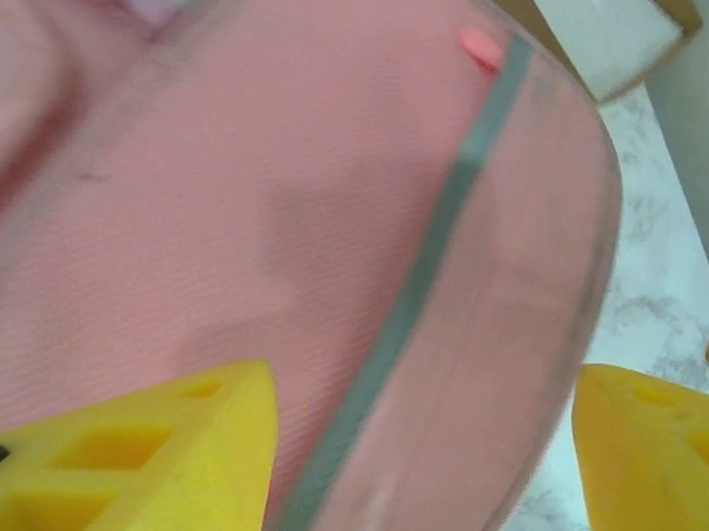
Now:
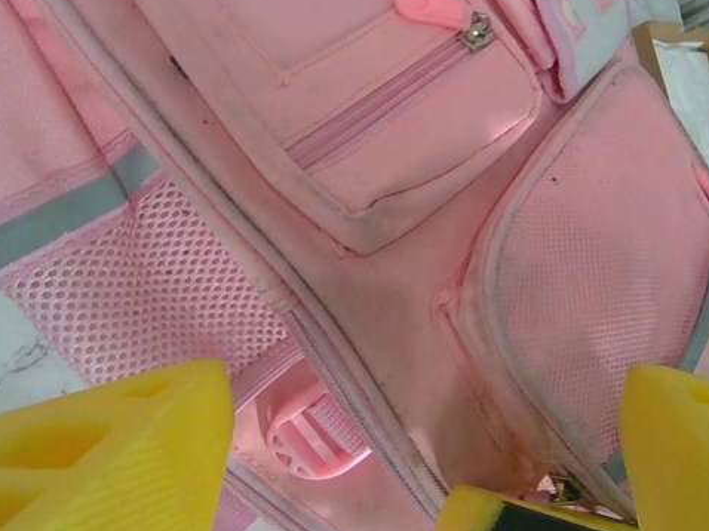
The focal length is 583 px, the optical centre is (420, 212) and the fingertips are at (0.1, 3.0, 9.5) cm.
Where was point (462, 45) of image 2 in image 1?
out of view
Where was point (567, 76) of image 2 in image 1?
[132, 1]
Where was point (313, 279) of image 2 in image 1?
out of view
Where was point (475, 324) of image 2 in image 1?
out of view
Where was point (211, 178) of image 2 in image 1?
out of view
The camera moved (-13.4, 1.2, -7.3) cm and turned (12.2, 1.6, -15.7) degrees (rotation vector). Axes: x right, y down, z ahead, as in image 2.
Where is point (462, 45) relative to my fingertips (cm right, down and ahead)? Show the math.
Same point in image 1: out of view, so can't triangulate
Depth by eye ≈ 20.6 cm
Right of the camera = (x - centre x) · depth / focal length = (462 - 420) · 20.6 / 583 = 1.5 cm
Down from the camera = (y - centre y) · depth / focal length = (45 - 212) · 20.6 / 583 = -5.9 cm
Offset = (right, down, depth) - fingertips = (1.5, -5.9, 20.6) - (0.1, 3.0, 9.5) = (1.4, -8.9, 11.1) cm
Between the fingers? no
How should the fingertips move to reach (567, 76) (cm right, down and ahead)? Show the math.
Same point in image 1: (132, 1)
Lens distortion: small
Without the rotation = (132, 1) rotated by (-12.2, -1.6, 15.7) degrees = (179, 63)
Shift in x = 179 - 567 = -388 px
Pixels from centre = 179 - 420 = -241 px
Depth = (focal length · move right - pixels from centre · move ahead) / shift = (583 · (-13.4) - (-241) · (-7.3)) / (-388) = (-7812.2 - 1759.3) / (-388) = -9571.5 / (-388) = 24.7 cm
Right of the camera = (x - centre x) · depth / focal length = (567 - 420) · 24.7 / 583 = 6.2 cm
Down from the camera = (y - centre y) · depth / focal length = (76 - 212) · 24.7 / 583 = -5.8 cm
Offset = (right, down, depth) - fingertips = (6.2, -5.8, 24.7) - (0.1, 3.0, 9.5) = (6.1, -8.8, 15.2) cm
Between the fingers? no
